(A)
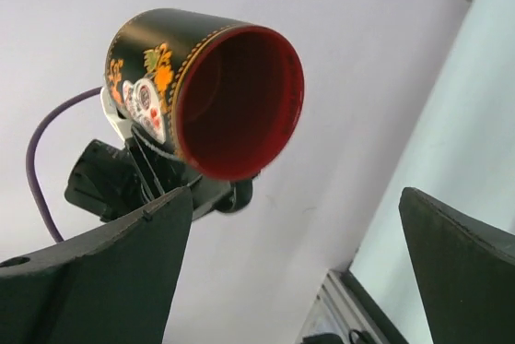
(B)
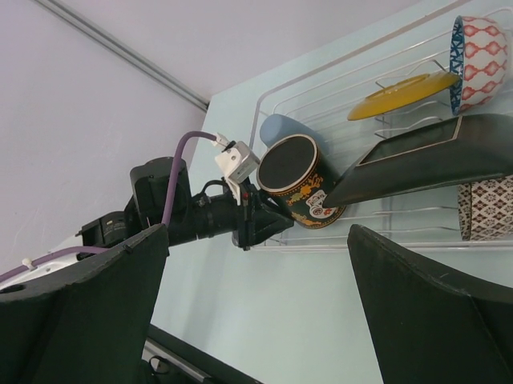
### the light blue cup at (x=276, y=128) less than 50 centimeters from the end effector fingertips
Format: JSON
{"answer": true}

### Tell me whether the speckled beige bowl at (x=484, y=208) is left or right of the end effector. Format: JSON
{"answer": "right"}

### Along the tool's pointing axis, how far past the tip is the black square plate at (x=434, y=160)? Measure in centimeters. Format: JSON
{"answer_cm": 12.4}

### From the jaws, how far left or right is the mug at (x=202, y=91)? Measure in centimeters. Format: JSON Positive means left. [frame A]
{"left_cm": 7.5}

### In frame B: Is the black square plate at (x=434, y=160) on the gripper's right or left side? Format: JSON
{"answer": "right"}

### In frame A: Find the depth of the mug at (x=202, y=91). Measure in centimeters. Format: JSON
{"answer_cm": 28.3}

